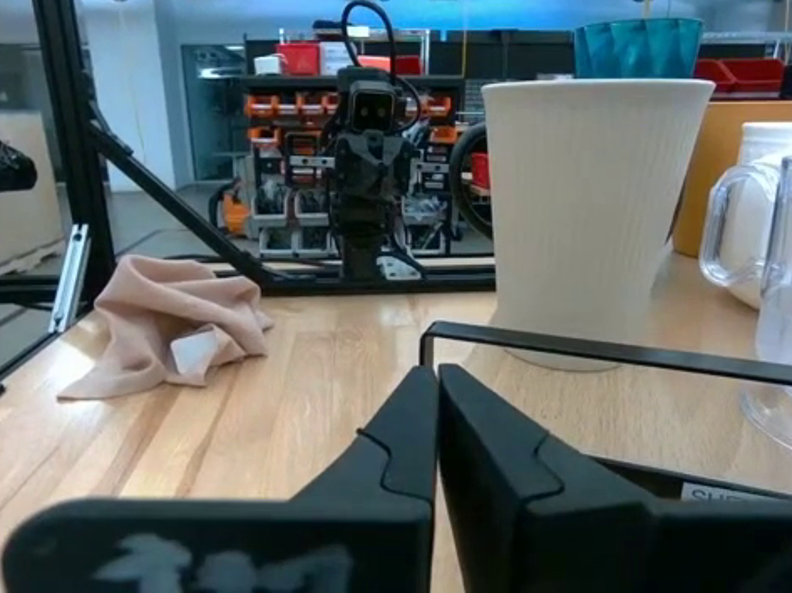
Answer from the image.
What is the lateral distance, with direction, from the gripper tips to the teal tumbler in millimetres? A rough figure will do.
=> Right 167 millimetres.
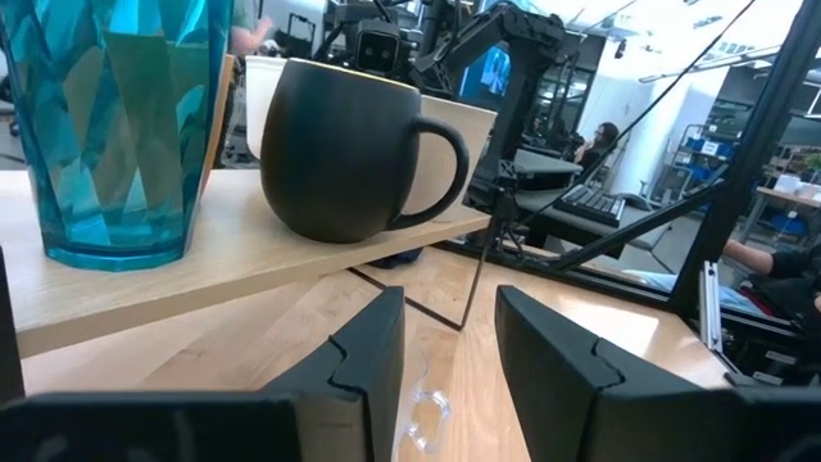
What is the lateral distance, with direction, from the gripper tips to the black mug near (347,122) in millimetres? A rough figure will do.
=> Left 48 millimetres.
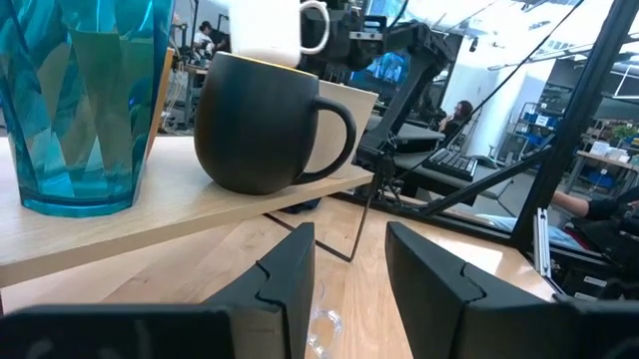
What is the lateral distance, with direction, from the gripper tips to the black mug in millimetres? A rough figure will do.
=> Left 53 millimetres.
